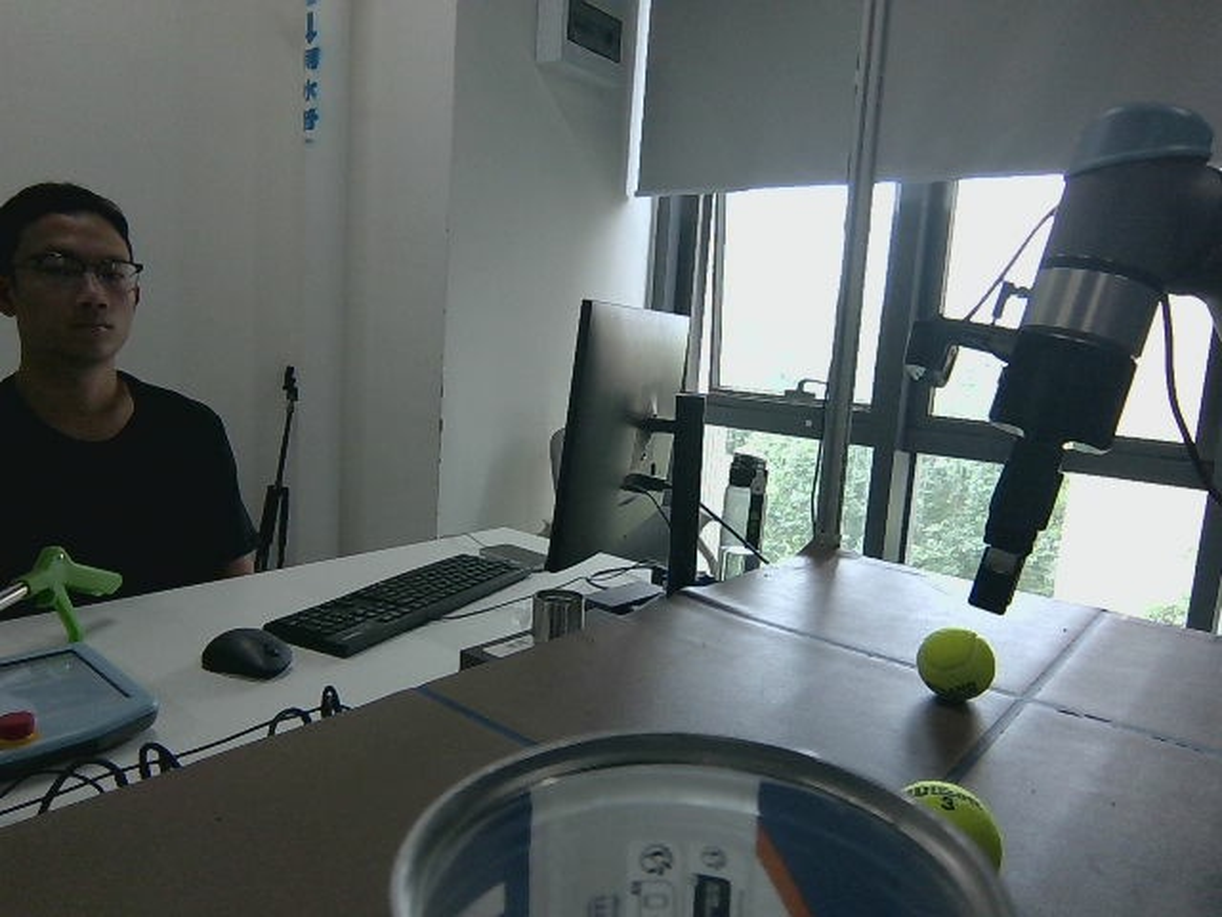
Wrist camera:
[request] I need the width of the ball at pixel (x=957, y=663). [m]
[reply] 0.065 m.
